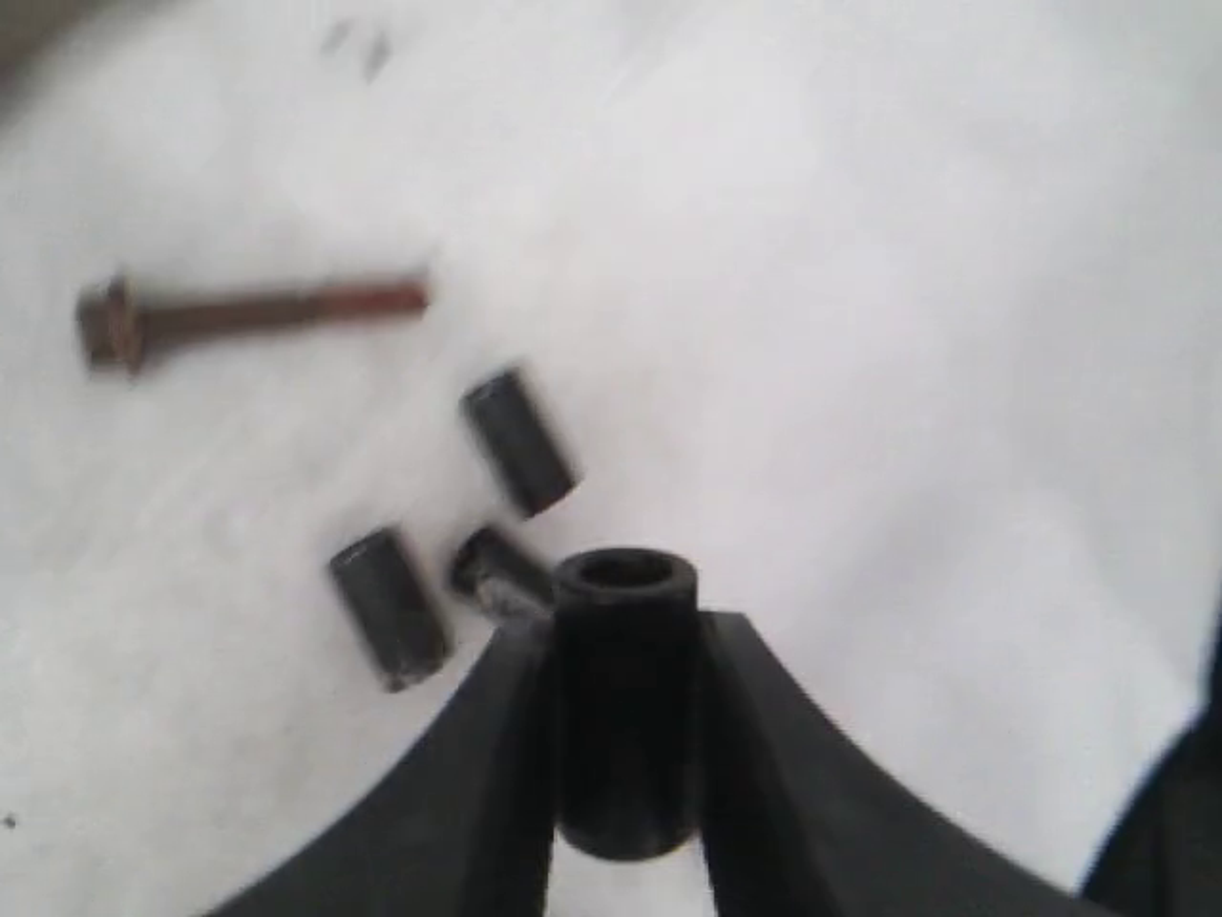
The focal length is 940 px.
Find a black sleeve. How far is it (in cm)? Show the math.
Position in the image: (627, 738)
Edge pixels: (628, 549), (628, 860)
Size in the image = 860 - 549 = 311 px
Physical size ~ 3.4 cm
Depth = focal length * physical size / size in the image = 940 * 3.4 / 311 = 10.3 cm
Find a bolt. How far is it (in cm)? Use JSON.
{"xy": [249, 314], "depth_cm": 17.0}
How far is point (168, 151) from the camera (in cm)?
16.0
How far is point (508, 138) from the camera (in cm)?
18.5
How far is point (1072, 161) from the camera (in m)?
0.249
